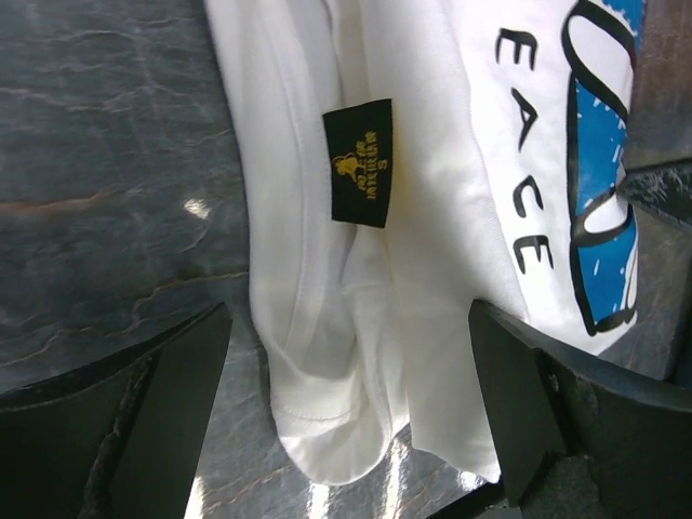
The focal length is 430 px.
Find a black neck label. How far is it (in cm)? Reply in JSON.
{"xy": [359, 130], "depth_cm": 13.7}
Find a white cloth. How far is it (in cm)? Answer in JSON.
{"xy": [361, 307], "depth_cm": 16.9}
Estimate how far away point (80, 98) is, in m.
0.12
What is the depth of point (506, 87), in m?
0.17
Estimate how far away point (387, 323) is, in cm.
16.9
